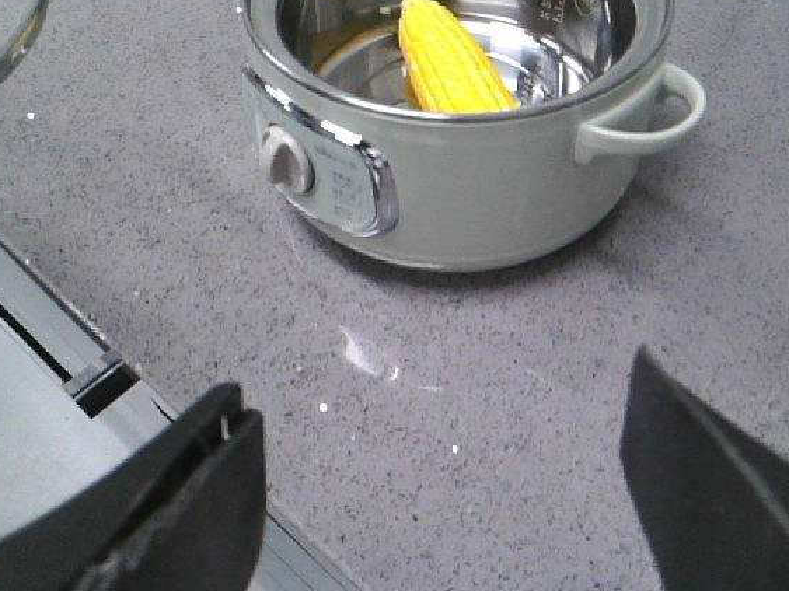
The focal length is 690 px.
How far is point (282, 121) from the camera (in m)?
0.355
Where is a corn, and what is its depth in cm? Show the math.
Position in the image: (453, 76)
Edge pixels: (411, 83), (475, 41)
Size in the image = √((475 - 411)² + (83 - 41)²) = 77 px
True size ≈ 4.7 cm
Depth = focal length × true size / size in the image = 690 × 4.7 / 77 = 42.1 cm
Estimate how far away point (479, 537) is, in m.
0.326
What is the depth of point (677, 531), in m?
0.095
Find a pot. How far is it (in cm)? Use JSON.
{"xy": [565, 2], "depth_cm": 45.6}
